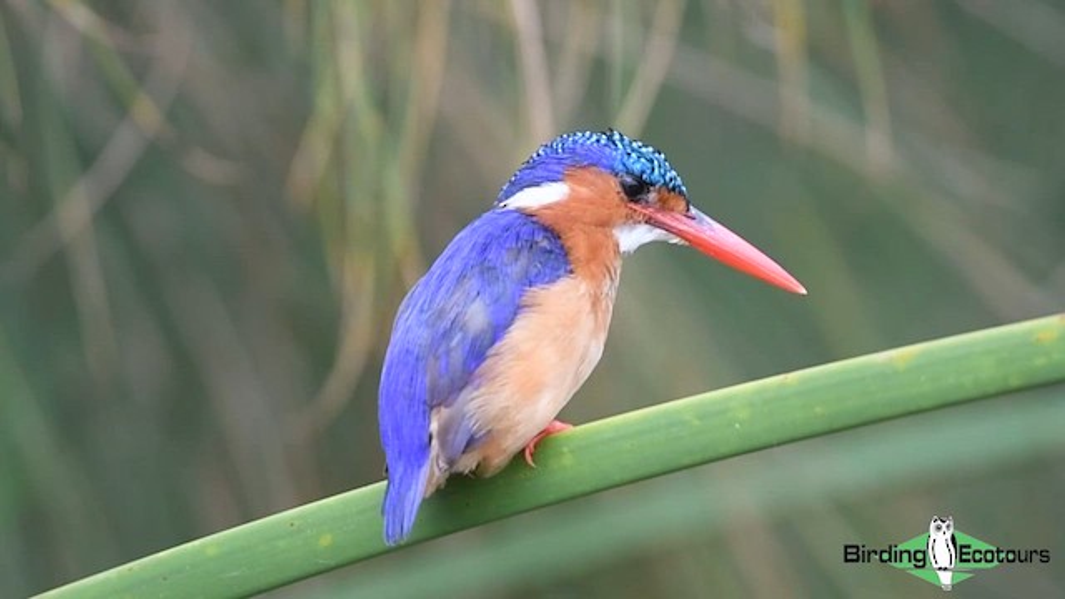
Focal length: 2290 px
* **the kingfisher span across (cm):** 4.0
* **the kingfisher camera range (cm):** 48.0
